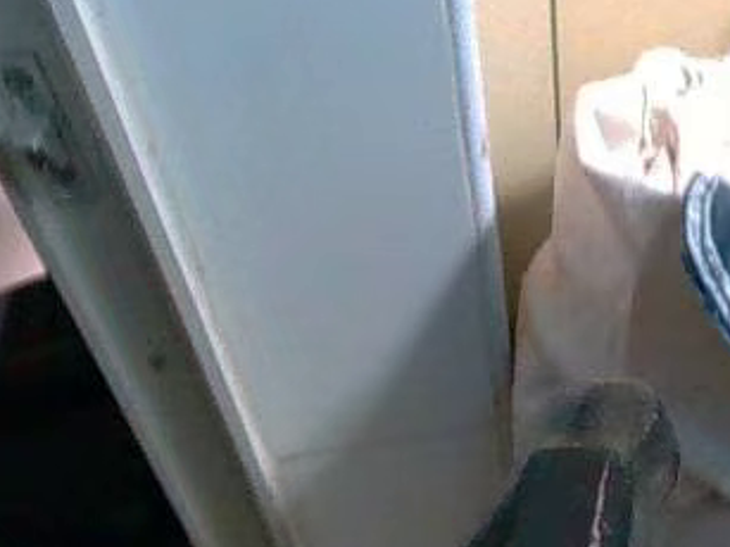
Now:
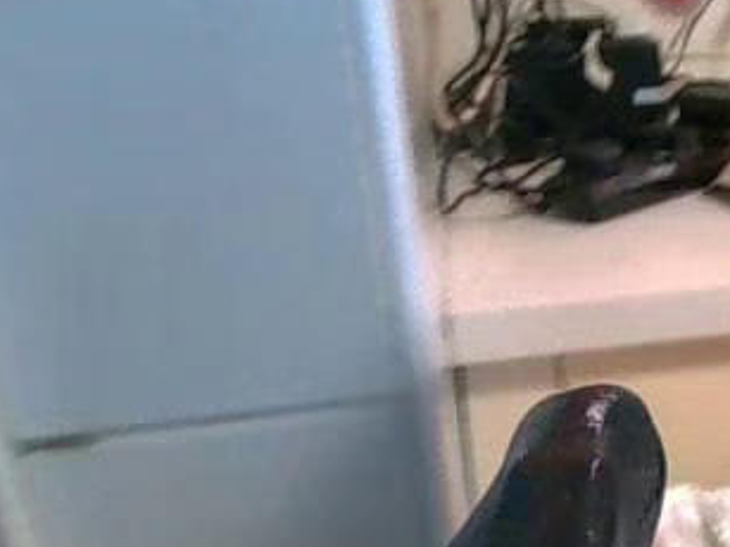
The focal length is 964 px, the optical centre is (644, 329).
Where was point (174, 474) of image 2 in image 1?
out of view
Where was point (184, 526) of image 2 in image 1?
[236, 17]
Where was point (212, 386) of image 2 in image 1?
out of view
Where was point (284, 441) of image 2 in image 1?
out of view
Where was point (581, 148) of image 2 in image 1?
out of view
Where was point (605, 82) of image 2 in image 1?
out of view
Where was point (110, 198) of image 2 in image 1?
out of view
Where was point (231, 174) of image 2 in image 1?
out of view
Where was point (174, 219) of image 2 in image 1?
out of view
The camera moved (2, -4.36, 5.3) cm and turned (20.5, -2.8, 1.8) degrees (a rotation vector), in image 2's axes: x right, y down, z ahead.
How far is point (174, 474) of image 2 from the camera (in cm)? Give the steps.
Match in image 1: out of view, so can't triangulate
Depth by eye ≈ 30.3 cm
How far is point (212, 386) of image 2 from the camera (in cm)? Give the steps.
Match in image 1: out of view, so can't triangulate
Depth by eye ≈ 29.6 cm
